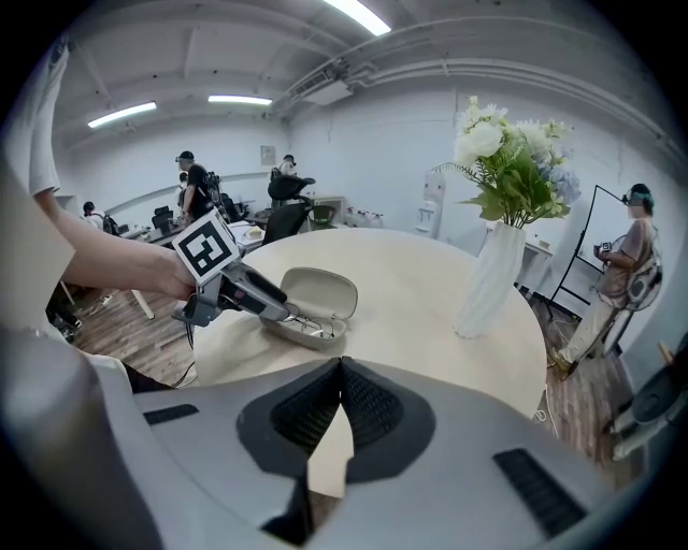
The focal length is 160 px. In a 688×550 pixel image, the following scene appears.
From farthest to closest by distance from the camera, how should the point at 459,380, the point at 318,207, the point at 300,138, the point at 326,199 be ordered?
the point at 300,138, the point at 326,199, the point at 318,207, the point at 459,380

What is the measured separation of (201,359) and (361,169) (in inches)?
134.77

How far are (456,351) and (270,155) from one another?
5.280 metres

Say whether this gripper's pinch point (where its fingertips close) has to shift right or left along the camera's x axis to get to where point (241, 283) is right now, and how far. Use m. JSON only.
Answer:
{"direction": "left", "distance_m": 0.141}

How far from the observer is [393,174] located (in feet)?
7.853

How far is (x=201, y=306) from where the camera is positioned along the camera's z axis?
17.6 cm

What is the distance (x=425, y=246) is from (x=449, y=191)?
80.09 inches

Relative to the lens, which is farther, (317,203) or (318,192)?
(318,192)

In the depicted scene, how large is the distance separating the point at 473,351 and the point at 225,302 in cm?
44.2

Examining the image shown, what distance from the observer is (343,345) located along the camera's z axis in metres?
0.267

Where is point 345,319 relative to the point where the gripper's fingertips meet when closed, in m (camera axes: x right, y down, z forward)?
(0.011, 0.023, 0.189)

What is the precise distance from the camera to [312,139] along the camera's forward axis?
10.554 ft

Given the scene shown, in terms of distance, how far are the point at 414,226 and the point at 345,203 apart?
1.577m

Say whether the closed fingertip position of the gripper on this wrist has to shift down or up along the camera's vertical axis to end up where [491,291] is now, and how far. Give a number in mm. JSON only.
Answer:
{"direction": "up", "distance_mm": 32}

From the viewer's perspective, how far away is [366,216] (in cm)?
283.3

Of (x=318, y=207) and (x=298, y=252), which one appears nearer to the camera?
(x=298, y=252)

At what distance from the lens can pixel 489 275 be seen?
200mm

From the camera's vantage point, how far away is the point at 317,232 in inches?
32.97

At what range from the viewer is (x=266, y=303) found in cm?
23.5

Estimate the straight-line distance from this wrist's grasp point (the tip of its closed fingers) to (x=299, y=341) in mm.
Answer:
176

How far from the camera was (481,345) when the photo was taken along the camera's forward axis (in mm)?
250

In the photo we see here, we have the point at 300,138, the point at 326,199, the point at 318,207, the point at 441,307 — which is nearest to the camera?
the point at 441,307

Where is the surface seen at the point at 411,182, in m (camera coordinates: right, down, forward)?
(1.082, -1.541, 2.258)

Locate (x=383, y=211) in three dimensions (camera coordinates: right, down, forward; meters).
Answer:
(0.731, -1.236, 2.800)

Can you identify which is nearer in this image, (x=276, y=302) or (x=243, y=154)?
(x=276, y=302)

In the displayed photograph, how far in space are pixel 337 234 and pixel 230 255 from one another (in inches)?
26.15

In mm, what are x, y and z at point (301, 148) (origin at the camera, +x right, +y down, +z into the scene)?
(-1104, -3443, 3561)
